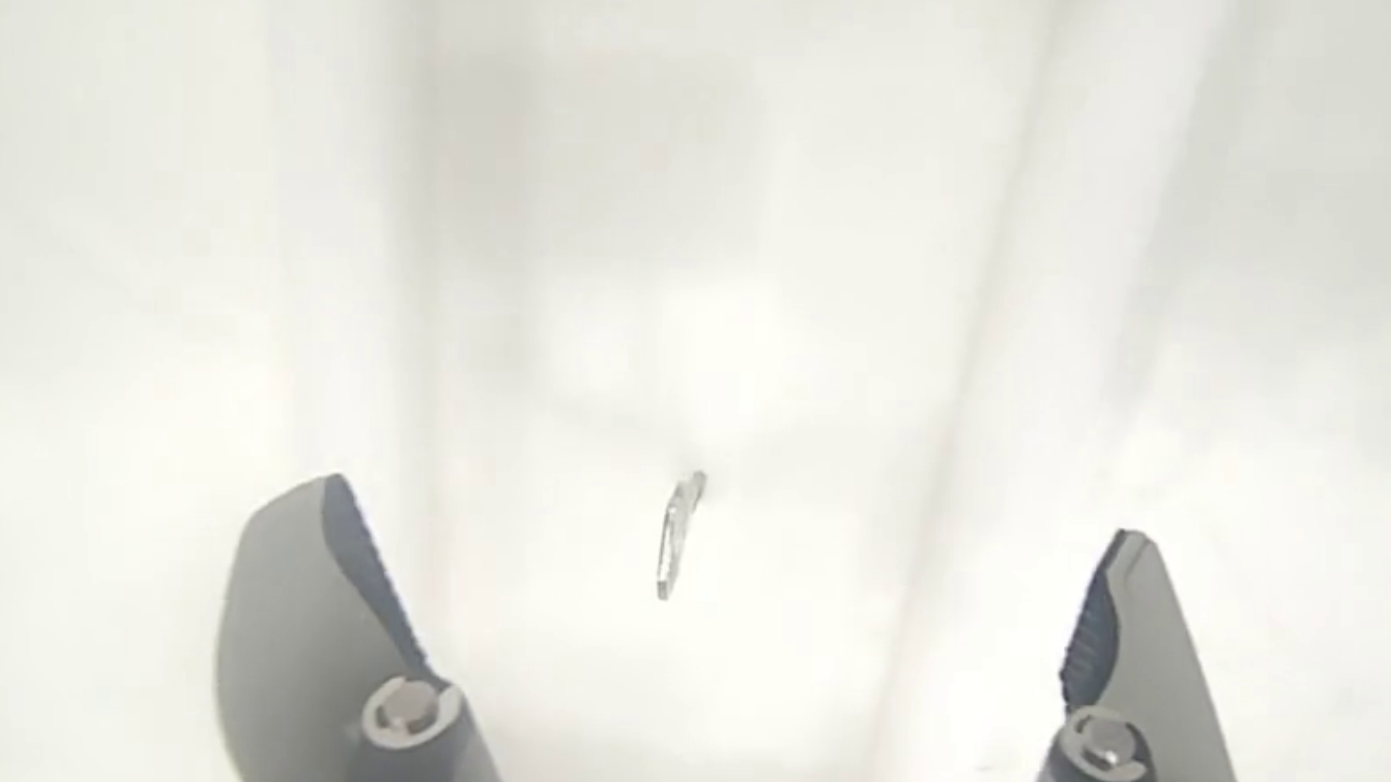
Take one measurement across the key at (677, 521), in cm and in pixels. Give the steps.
Real size ≈ 3.5 cm
Opposite edges: (656, 593), (693, 472)
Size in the image = √((693 - 656)² + (593 - 472)²) = 127 px
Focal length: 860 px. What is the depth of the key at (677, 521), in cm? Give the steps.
Depth = focal length × real size / size in the image = 860 × 3.5 / 127 = 23.7 cm
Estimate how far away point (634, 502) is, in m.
0.23
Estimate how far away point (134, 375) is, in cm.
20.7
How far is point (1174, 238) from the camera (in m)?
0.20
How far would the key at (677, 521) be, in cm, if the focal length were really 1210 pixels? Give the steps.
Depth = focal length × real size / size in the image = 1210 × 3.5 / 127 = 33.3 cm
